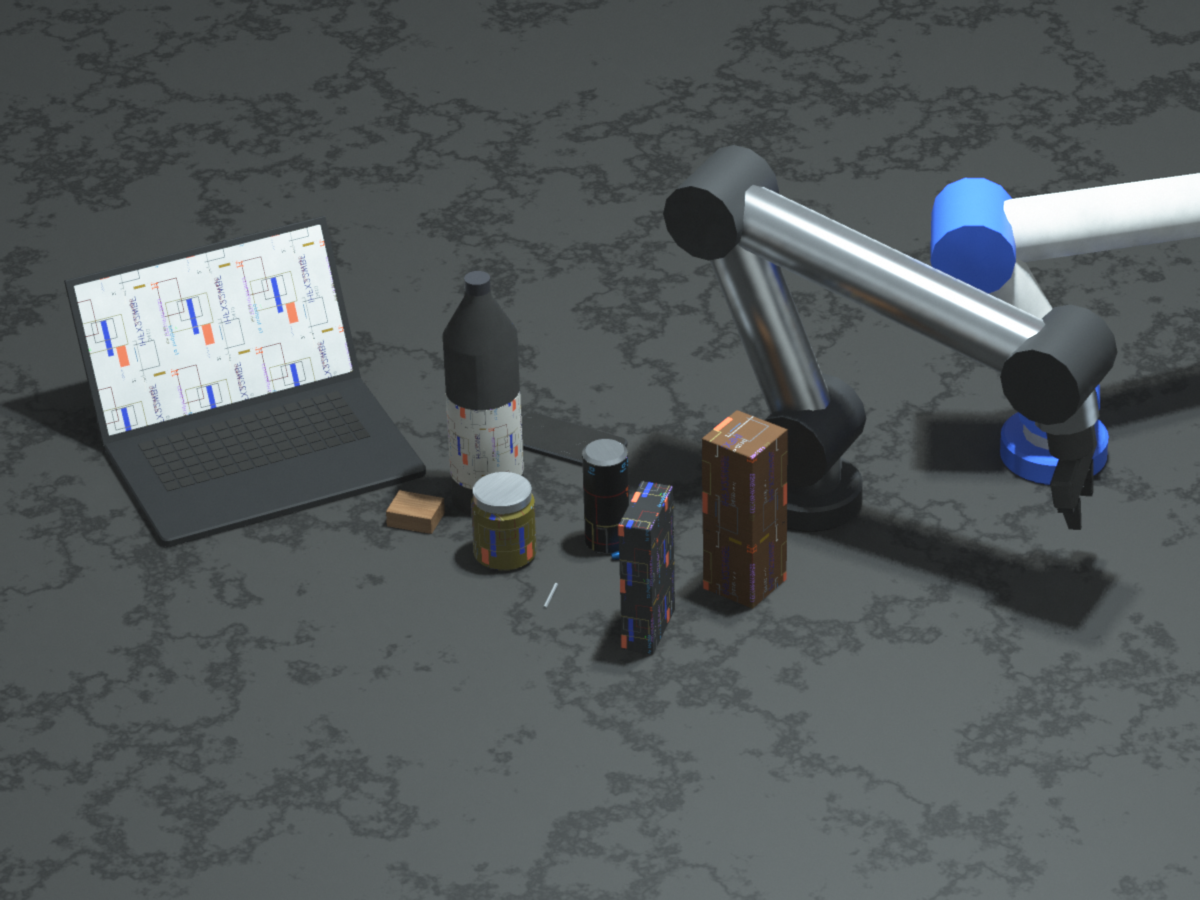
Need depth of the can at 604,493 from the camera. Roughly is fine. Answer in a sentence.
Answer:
The camera is 4.4 m from the can at 604,493.
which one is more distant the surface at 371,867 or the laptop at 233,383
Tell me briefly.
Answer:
the laptop at 233,383
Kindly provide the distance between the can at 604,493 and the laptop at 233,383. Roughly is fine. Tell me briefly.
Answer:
0.6 m
